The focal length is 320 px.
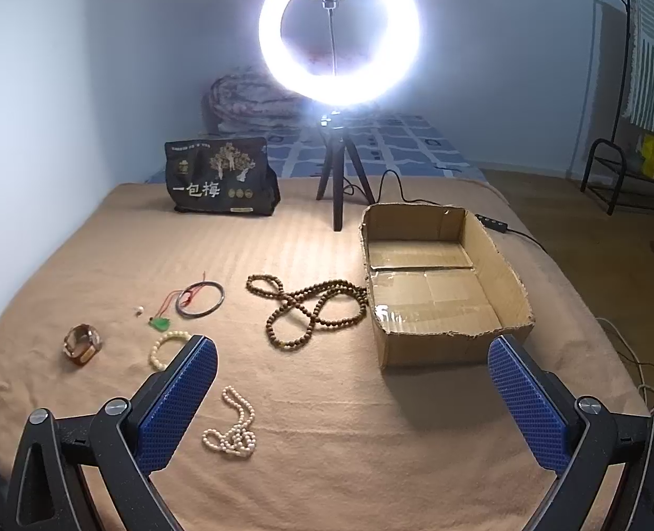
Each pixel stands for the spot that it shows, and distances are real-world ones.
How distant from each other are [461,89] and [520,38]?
516 mm

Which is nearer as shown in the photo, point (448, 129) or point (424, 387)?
point (424, 387)

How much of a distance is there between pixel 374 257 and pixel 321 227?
136 millimetres

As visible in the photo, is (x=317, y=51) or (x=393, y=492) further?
(x=317, y=51)

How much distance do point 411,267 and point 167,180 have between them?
0.512 meters

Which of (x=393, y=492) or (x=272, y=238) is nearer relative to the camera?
(x=393, y=492)

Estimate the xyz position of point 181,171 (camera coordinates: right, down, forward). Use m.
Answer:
(-0.299, -0.185, 0.592)

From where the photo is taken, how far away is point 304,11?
406 millimetres

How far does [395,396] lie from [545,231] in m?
1.260

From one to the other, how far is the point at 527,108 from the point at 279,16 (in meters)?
1.772

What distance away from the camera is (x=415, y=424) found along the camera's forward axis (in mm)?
268

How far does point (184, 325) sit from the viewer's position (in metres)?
0.376

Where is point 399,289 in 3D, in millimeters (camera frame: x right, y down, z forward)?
(92, 32, 410)

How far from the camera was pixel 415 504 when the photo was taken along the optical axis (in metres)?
0.205

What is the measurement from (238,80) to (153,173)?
52.3 centimetres

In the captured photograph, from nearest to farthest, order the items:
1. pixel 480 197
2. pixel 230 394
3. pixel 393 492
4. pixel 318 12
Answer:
pixel 393 492 < pixel 230 394 < pixel 318 12 < pixel 480 197

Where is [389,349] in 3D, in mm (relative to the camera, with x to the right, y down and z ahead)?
(57, 78, 290)

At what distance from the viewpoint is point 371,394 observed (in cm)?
29.9

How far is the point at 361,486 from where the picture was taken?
224mm

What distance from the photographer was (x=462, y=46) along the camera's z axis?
4.439 feet

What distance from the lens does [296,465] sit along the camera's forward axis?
242 mm

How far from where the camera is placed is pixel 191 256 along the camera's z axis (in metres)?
0.497

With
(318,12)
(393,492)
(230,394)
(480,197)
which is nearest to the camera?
(393,492)
